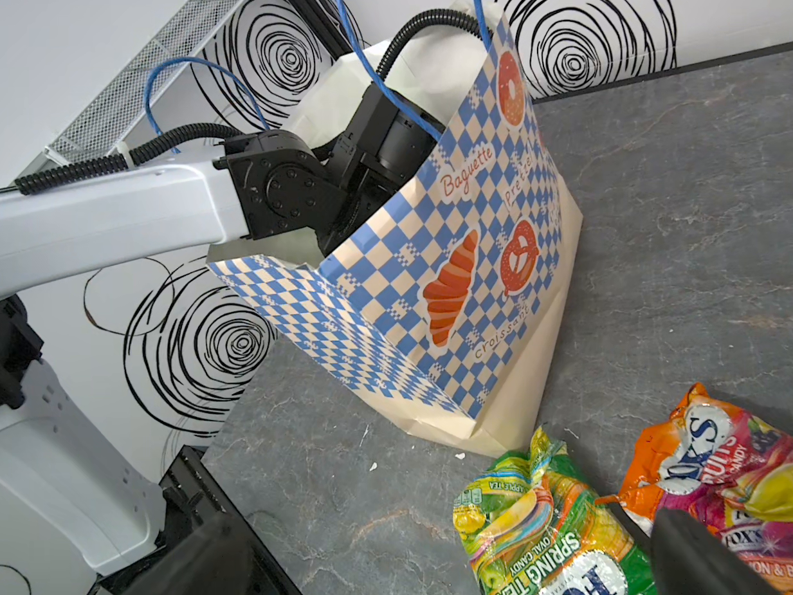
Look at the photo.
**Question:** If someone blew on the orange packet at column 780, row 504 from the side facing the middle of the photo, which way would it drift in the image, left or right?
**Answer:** right

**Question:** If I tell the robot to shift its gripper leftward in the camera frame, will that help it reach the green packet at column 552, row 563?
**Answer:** no

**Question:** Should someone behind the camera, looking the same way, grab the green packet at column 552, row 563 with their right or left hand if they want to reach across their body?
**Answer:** left

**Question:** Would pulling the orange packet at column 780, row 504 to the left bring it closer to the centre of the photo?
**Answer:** yes

